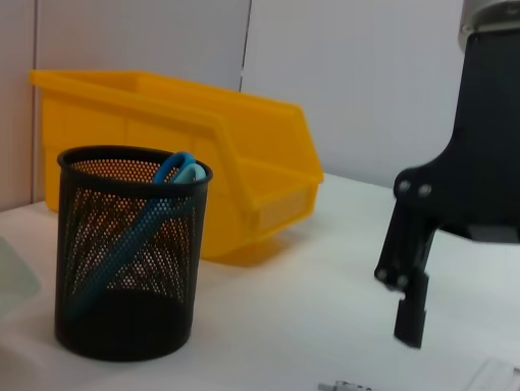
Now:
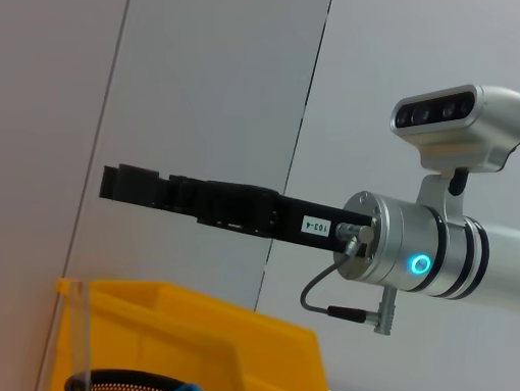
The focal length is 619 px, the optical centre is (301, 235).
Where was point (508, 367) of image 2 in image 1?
hidden
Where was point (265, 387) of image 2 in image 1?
[257, 165]
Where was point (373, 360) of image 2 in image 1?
[361, 139]
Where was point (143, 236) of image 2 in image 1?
[109, 21]
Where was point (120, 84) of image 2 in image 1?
out of view
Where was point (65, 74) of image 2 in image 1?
out of view
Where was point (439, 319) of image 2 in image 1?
[426, 89]
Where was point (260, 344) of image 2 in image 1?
[247, 124]
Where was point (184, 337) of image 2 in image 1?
[169, 116]
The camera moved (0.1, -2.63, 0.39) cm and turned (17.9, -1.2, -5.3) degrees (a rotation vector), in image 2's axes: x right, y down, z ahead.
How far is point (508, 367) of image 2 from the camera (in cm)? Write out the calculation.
Same point in image 1: hidden, so can't triangulate
Depth by eye ≈ 79.7 cm
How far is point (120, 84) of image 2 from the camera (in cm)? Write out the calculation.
Same point in image 1: out of view, so can't triangulate
Depth by eye ≈ 56.3 cm
